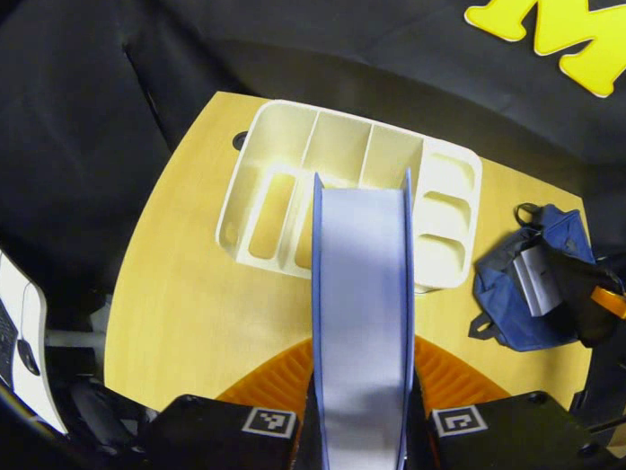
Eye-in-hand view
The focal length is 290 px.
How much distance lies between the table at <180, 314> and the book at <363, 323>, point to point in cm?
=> 42.8 centimetres
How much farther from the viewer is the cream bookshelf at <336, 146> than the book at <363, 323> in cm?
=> 29.9 centimetres
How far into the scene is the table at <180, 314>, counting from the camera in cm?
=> 43.6 centimetres
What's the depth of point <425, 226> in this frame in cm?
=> 35.8 centimetres
